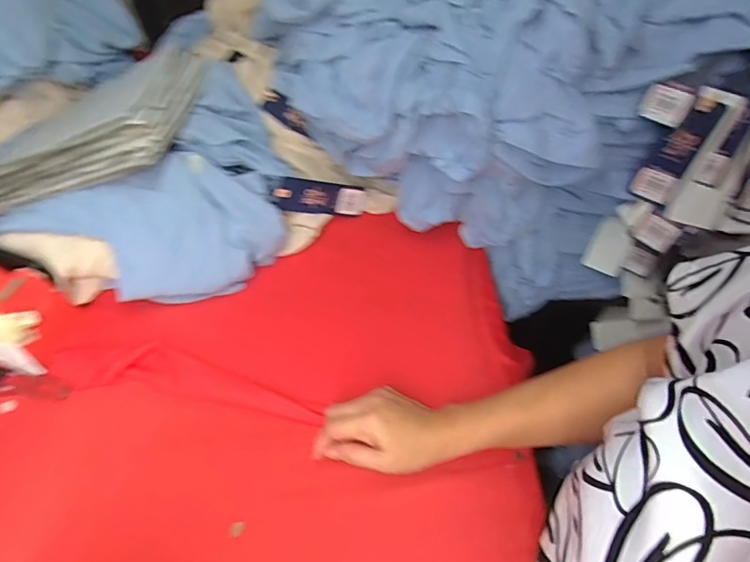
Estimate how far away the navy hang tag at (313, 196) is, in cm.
62.2
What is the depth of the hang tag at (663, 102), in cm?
47.9
